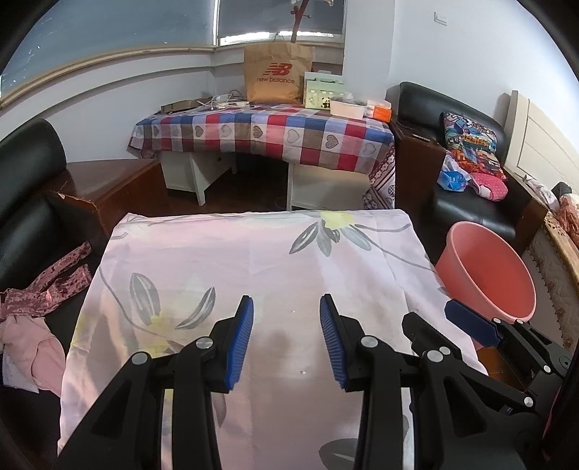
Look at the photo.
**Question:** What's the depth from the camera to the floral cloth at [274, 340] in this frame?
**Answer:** The floral cloth at [274, 340] sits about 21.2 centimetres away.

